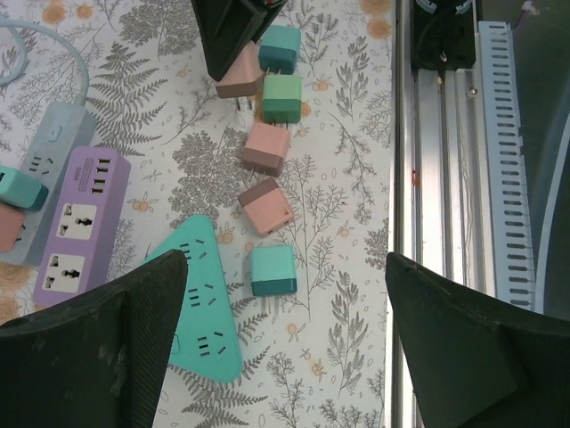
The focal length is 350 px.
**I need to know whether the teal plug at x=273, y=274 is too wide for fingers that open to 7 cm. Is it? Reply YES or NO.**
NO

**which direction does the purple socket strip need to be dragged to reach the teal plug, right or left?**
right

